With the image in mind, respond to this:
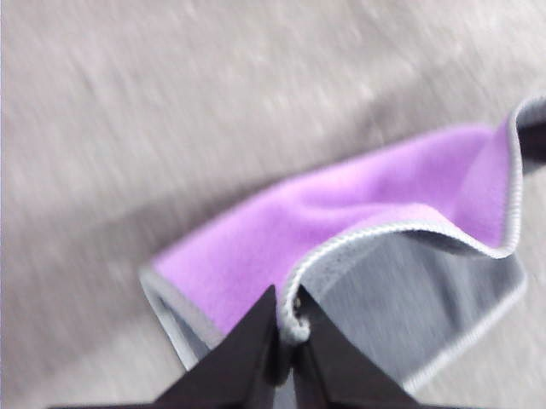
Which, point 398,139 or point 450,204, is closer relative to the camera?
point 450,204

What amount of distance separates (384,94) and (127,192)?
0.179 metres

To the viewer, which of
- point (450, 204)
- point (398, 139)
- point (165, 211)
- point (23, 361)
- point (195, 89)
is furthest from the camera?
point (398, 139)

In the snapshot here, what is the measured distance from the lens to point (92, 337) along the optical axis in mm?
168

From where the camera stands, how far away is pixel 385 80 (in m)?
0.269

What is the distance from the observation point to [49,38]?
18.8cm

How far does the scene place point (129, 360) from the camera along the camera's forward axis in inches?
6.74

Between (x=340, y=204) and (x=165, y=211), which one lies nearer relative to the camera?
(x=165, y=211)

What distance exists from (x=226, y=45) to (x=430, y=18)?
17.5cm

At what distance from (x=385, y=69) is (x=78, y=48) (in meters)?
0.190

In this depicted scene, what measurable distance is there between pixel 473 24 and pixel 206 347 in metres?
0.325

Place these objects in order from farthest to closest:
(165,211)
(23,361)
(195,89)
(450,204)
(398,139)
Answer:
(398,139) > (450,204) > (195,89) > (165,211) > (23,361)

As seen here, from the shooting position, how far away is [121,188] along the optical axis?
0.609 feet

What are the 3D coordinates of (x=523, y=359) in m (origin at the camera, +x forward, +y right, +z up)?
(0.265, 0.163, -0.106)

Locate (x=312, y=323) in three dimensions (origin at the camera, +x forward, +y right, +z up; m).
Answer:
(0.098, 0.007, -0.030)

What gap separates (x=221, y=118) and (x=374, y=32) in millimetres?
138

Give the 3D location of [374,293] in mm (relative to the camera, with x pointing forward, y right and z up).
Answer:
(223, 52, -52)

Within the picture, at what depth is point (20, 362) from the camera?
156mm

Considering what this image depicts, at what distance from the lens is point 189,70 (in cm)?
21.3

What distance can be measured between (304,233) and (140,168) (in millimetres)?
88

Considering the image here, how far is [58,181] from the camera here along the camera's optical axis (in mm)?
176

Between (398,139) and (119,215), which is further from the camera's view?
(398,139)

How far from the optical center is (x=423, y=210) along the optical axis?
0.626ft
